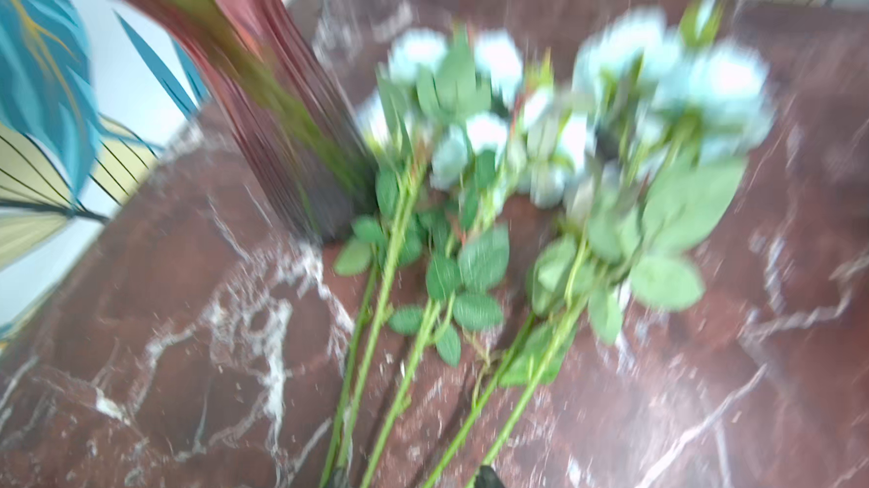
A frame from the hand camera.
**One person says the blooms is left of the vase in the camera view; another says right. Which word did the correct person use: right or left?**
Right

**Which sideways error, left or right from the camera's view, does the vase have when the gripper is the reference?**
Left

